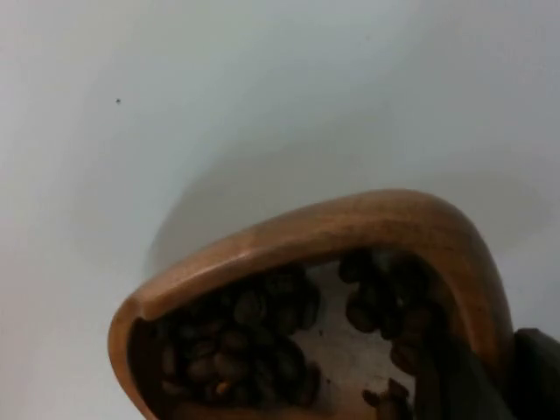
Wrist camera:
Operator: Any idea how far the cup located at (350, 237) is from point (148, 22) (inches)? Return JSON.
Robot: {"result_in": 3.6}
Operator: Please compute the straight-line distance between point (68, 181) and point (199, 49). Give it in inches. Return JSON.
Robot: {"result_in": 2.2}
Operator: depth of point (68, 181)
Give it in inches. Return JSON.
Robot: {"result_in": 6.4}
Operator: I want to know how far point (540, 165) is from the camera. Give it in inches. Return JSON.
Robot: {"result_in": 6.2}
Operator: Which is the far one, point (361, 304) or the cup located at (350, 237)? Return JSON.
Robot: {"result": "point (361, 304)"}
